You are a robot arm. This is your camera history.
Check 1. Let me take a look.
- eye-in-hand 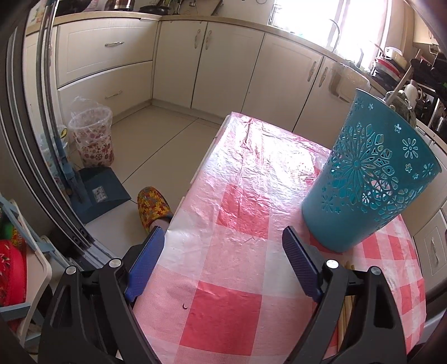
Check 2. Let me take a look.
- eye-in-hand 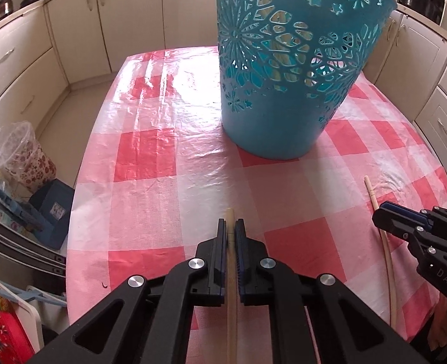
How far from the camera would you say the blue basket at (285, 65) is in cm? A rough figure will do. Approx. 9 cm.
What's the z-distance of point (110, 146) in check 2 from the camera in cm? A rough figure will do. Approx. 16 cm.
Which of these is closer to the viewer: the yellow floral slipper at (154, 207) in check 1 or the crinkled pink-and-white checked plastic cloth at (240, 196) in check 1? The crinkled pink-and-white checked plastic cloth.
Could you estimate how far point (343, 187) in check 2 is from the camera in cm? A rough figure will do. Approx. 16 cm.
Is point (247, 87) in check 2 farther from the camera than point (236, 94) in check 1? No.
